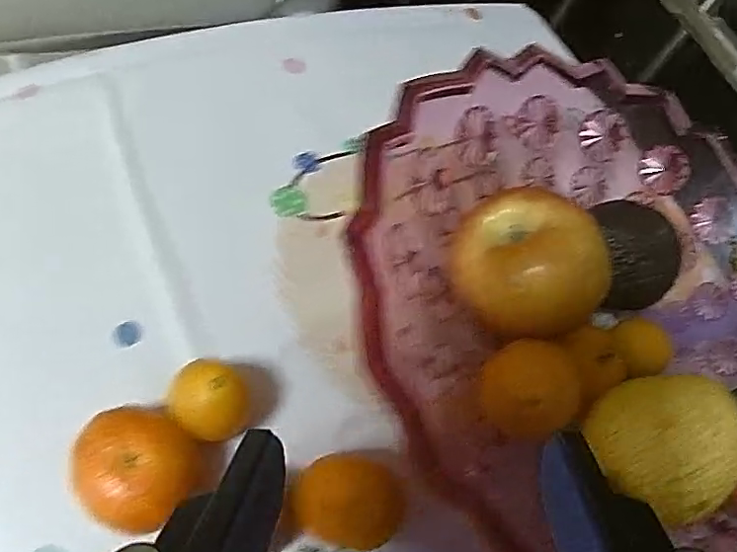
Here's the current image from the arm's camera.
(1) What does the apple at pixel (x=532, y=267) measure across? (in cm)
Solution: 6.4 cm wide.
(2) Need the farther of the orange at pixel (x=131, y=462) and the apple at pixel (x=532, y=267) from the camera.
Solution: I'd go with the apple.
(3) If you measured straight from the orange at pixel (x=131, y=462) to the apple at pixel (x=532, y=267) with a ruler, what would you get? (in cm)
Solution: I get 15.8 cm.
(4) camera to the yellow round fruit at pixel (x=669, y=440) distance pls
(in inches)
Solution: 7.7 in or so.
